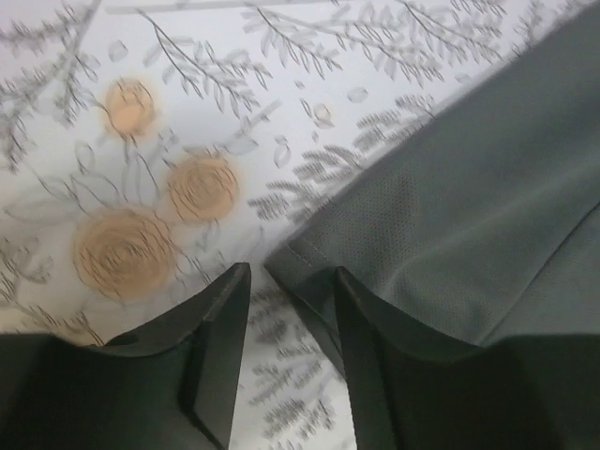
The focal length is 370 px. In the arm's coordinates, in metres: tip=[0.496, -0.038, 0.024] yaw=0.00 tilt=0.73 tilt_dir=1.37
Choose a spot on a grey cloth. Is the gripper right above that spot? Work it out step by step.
Grey cloth: pixel (470, 229)
Going straight down, the gripper lands at: (287, 269)
Gap right in the image ≈ 0.081 m
Gap up in the image ≈ 0.016 m
Image right, in the arm's axes = (cos(yaw), sin(yaw)) = (cos(0.00), sin(0.00)) = (1.000, 0.000)
Image up, in the arm's axes = (-sin(yaw), cos(yaw)) = (0.000, 1.000)
Move = gap right · image right + gap up · image up = 0.081 · (1.000, 0.000) + 0.016 · (0.000, 1.000) = (0.081, 0.016) m
Target = tip + move = (0.496, -0.038) + (0.081, 0.016) = (0.577, -0.022) m
Length of the move = √(0.081² + 0.016²) = 0.083 m
Lined up (within 0.02 m)? 0.083 ≥ 0.02, so no
